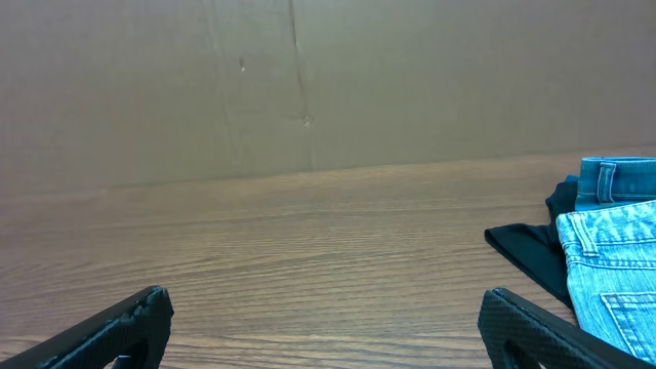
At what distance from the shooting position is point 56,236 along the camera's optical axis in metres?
0.54

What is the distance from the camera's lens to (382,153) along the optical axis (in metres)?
0.62

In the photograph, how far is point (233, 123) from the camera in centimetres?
62.4

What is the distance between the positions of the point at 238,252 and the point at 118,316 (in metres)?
0.38

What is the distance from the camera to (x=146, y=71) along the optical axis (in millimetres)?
597

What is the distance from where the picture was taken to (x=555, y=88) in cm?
54.7

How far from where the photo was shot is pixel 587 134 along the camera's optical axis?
0.57 m

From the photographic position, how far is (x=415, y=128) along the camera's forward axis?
0.60 meters

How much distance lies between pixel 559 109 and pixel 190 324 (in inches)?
25.11

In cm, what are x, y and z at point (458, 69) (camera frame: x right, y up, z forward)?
(22.2, 19.0, 55.0)

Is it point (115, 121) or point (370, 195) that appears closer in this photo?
point (370, 195)

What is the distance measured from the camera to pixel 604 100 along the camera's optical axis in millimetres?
546

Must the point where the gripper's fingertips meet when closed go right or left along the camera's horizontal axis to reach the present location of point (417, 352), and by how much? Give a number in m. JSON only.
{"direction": "right", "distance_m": 0.078}

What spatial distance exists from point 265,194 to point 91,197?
387 millimetres

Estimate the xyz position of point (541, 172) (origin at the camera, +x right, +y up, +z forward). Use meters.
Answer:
(0.342, 0.017, 0.521)

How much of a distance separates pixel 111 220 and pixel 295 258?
0.37 metres

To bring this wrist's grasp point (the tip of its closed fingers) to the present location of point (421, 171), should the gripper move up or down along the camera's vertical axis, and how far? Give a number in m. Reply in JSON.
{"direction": "up", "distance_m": 0.055}

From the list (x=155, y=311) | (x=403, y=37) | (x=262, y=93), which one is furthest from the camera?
(x=262, y=93)

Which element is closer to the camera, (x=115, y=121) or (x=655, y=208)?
(x=655, y=208)

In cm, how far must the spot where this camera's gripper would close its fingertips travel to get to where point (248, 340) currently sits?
25.1

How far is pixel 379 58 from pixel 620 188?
371 millimetres

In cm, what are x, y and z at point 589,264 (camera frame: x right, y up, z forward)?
(24.3, -7.5, 30.2)

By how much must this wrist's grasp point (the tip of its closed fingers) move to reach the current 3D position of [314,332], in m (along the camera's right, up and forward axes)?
(-0.010, -0.104, 0.213)

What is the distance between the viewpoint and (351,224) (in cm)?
46.2

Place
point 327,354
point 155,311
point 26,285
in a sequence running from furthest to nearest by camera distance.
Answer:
1. point 26,285
2. point 327,354
3. point 155,311

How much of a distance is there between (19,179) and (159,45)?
0.47 m
